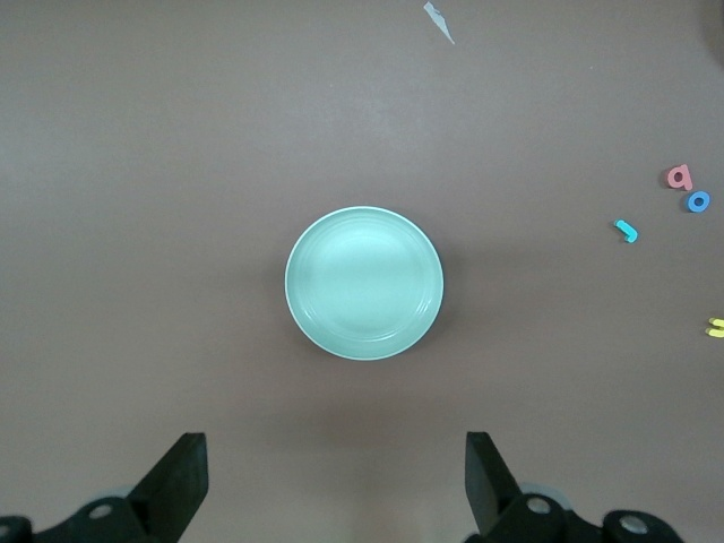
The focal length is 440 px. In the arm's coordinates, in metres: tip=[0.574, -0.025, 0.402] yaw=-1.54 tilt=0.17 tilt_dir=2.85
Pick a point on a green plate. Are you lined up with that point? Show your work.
Green plate: at (363, 282)
Where the gripper would land: (374, 245)
Gap right in the picture ≈ -0.015 m
Gap up in the picture ≈ -0.048 m
Picture right, in the arm's axes = (cos(yaw), sin(yaw)) = (cos(-1.54), sin(-1.54)) = (0.031, -1.000)
Picture up, in the arm's axes = (-sin(yaw), cos(yaw)) = (1.000, 0.031)
Move = gap right · picture right + gap up · picture up = -0.015 · (0.031, -1.000) + (-0.048) · (1.000, 0.031) = (-0.048, 0.014) m
Target = tip + move = (0.574, -0.025) + (-0.048, 0.014) = (0.526, -0.011) m
Length of the move = √((-0.048)² + 0.014²) = 0.050 m
Lined up (within 0.02 m)? 0.050 ≥ 0.02, so no
